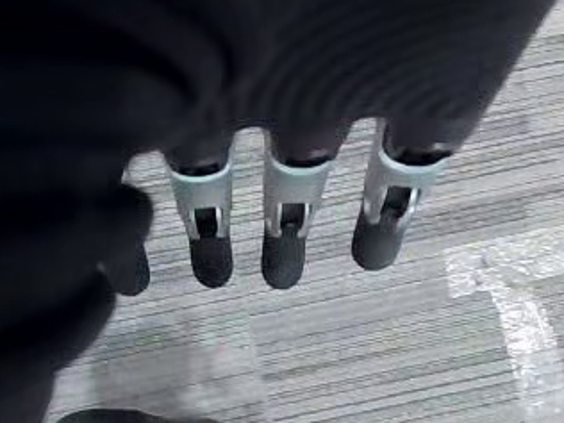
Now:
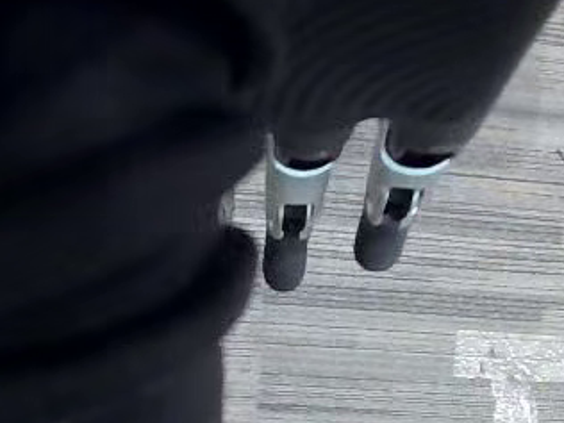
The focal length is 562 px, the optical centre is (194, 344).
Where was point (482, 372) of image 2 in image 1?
[479, 285]
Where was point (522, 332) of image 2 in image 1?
[510, 234]
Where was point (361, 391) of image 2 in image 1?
[360, 337]
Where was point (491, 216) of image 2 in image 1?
hidden
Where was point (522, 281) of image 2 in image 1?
[497, 182]
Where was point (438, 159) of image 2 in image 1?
on the gripper
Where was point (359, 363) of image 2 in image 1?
[351, 309]
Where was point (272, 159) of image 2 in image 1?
on the gripper
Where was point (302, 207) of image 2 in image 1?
on the gripper
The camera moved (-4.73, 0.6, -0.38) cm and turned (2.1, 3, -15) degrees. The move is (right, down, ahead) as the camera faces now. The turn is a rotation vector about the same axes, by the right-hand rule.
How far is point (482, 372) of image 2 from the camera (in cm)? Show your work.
Match in image 1: (479, 285)
Lens distortion: small
Without the rotation = (479, 285) rotated by (-2.1, -3, 15) degrees = (446, 377)
Parallax in x = 446 - 482 = -36 px
Pixels from centre = 446 - 194 = 252 px
Depth = (focal length * move right - pixels from centre * move ahead) / parallax = (562 * (-4.73) - 252 * (-0.38)) / (-36) = (-2658.26 - (-95.76)) / (-36) = -2562.5 / (-36) = 71.2 cm
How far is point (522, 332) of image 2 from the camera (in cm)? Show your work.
Match in image 1: (510, 234)
Lens distortion: small
Without the rotation = (510, 234) rotated by (-2.1, -3, 15) degrees = (486, 337)
Parallax in x = 486 - 522 = -36 px
Pixels from centre = 486 - 194 = 292 px
Depth = (focal length * move right - pixels from centre * move ahead) / parallax = (562 * (-4.73) - 292 * (-0.38)) / (-36) = (-2658.26 - (-110.96)) / (-36) = -2547.3 / (-36) = 70.8 cm
